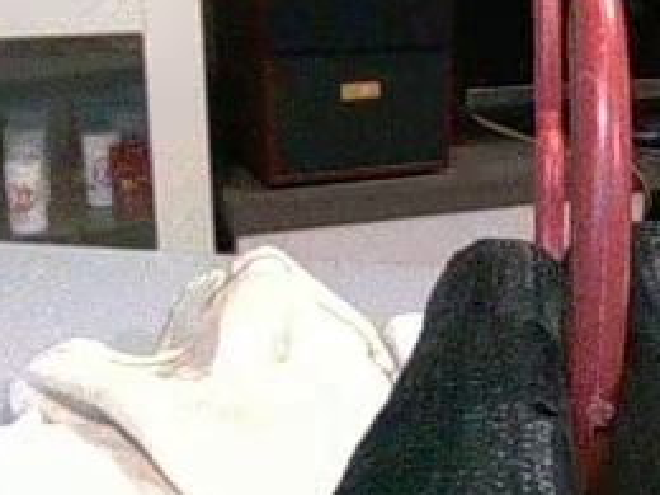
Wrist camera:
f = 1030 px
How far is the spot at pixel (602,481) from where the picture was taken?
[1] 0.105 m [2] 0.050 m [3] 0.072 m

[3]

Checking: how far is the spot at pixel (514,338) from the spot at pixel (602,481), in m?

0.012 m

Depth reading at the spot at pixel (514,338)?
[1] 0.034 m [2] 0.074 m

[2]

closer one? the spot at pixel (549,290) / the spot at pixel (227,409)
[1] the spot at pixel (227,409) [2] the spot at pixel (549,290)

[2]

checking depth order, the spot at pixel (171,194) or the spot at pixel (250,389) nearer the camera?
[1] the spot at pixel (171,194) [2] the spot at pixel (250,389)

[2]

